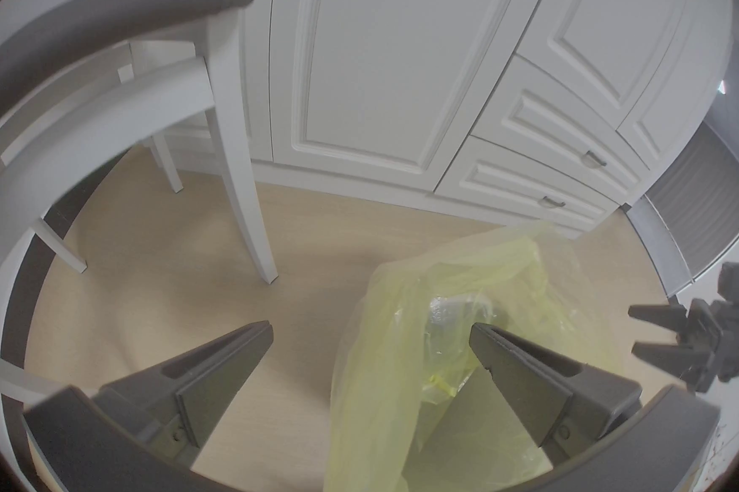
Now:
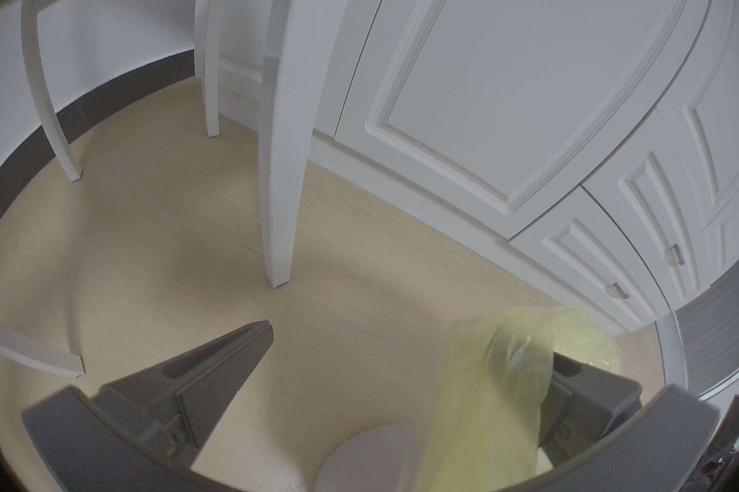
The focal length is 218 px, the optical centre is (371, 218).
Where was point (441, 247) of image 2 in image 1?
[384, 213]
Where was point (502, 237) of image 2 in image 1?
[427, 191]
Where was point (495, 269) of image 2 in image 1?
[435, 215]
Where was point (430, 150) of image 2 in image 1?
[345, 148]
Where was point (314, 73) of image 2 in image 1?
[247, 167]
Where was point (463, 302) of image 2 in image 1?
[411, 249]
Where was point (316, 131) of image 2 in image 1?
[257, 160]
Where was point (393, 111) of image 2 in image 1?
[308, 129]
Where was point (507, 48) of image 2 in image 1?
[372, 59]
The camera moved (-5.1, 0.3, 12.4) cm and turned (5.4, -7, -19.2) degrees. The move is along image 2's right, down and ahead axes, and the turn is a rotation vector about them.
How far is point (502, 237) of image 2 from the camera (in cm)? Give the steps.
Match in image 1: (427, 191)
Lens distortion: too large to triangulate
Depth by eye ≈ 41.3 cm
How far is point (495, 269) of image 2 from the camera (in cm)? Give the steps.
Match in image 1: (435, 215)
Lens distortion: too large to triangulate
Depth by eye ≈ 46.9 cm
